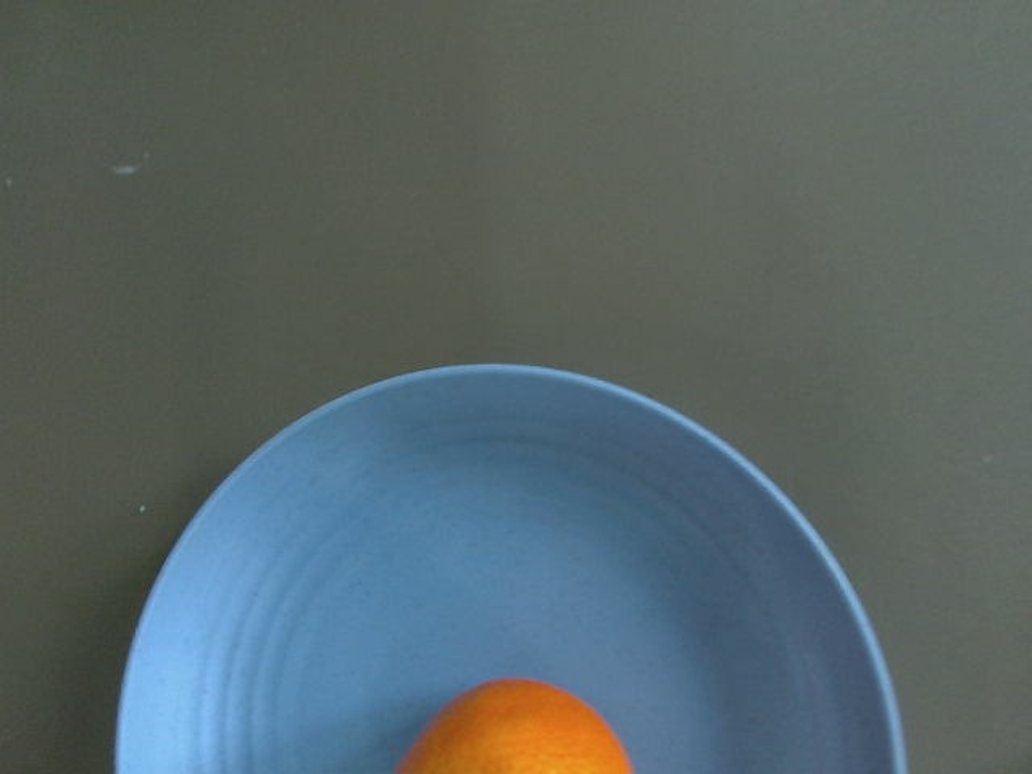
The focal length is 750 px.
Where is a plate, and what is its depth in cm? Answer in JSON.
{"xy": [486, 534], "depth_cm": 24.6}
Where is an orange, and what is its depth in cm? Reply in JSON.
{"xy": [513, 734], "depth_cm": 20.2}
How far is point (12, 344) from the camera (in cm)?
29.5
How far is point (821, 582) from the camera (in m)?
0.207
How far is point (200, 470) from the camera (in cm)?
27.3
